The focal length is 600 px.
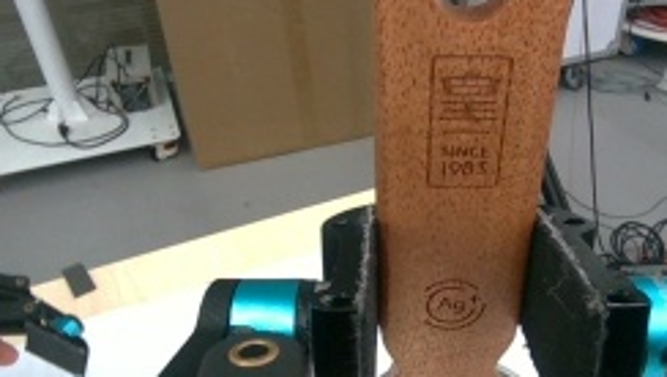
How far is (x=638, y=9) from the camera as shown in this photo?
8.060ft

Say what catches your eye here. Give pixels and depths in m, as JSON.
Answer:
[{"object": "spatula", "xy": [468, 113], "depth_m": 0.084}]

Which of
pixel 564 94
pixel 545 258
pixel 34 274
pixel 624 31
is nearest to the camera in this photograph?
pixel 545 258

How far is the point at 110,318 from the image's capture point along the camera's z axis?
530 mm

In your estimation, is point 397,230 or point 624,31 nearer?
point 397,230

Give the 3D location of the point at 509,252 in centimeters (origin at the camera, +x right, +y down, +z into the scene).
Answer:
(2.8, 1.0, 9.2)

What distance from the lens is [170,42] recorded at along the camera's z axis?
1761 mm

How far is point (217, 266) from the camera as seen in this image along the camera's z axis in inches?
23.16

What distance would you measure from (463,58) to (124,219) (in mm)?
1808

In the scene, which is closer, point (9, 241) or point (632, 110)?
point (9, 241)

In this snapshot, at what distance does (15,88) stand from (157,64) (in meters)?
0.552

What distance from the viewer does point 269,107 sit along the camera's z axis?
1.929 m

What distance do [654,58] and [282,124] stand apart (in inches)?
65.53

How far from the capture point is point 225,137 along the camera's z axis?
194.1cm

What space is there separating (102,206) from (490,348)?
6.198ft

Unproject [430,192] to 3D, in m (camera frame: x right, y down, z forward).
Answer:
(0.015, 0.001, 0.088)

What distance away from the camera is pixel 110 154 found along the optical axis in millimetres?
2086

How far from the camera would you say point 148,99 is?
2.174 meters
